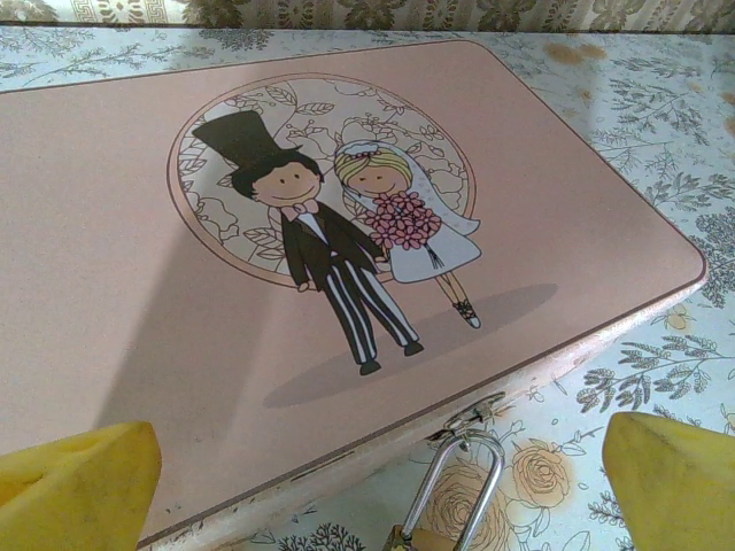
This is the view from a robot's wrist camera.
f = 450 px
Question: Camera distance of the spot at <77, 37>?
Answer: 0.338 m

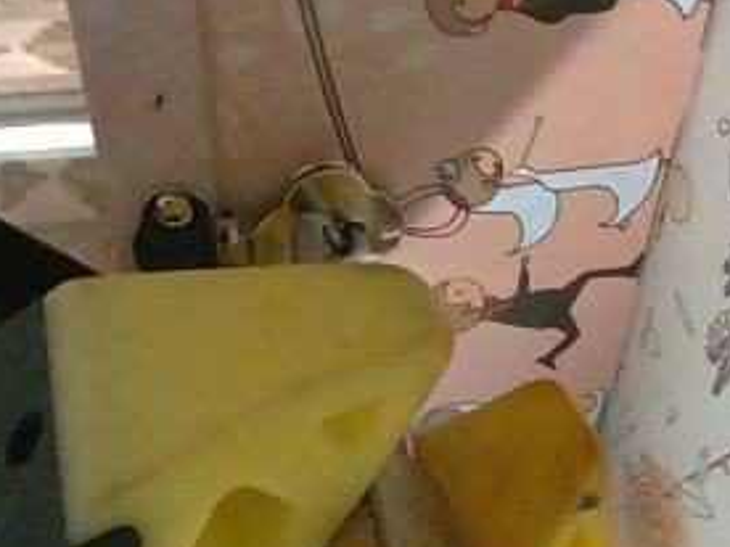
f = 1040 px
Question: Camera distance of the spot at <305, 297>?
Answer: 0.103 m

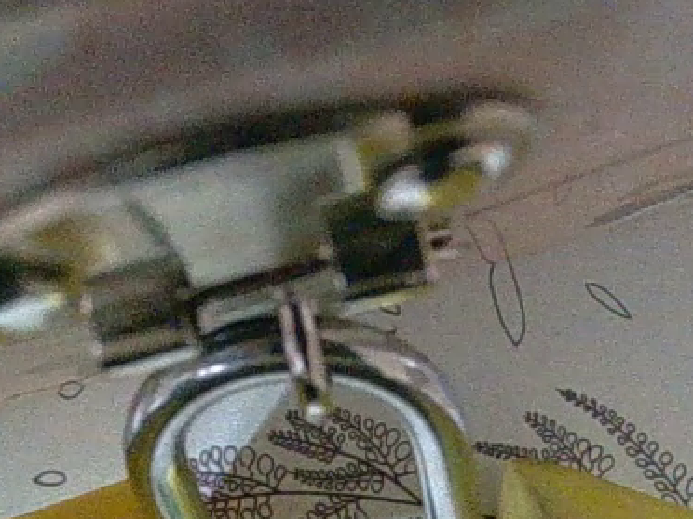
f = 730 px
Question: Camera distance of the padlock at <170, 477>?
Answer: 0.075 m

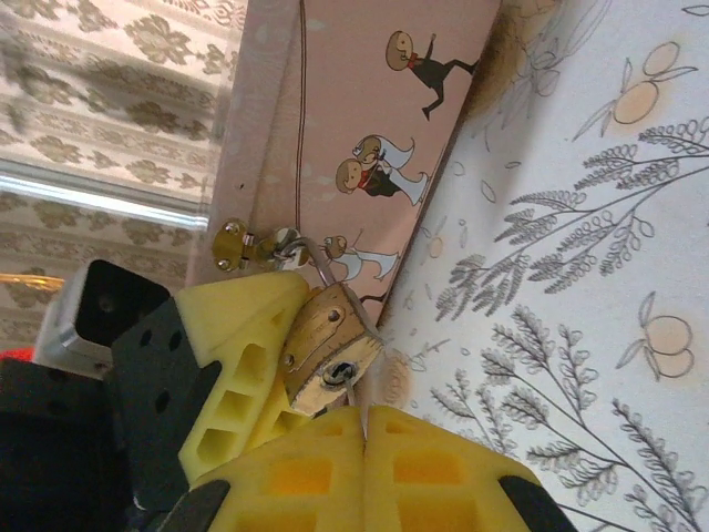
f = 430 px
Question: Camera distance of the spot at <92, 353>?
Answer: 0.169 m

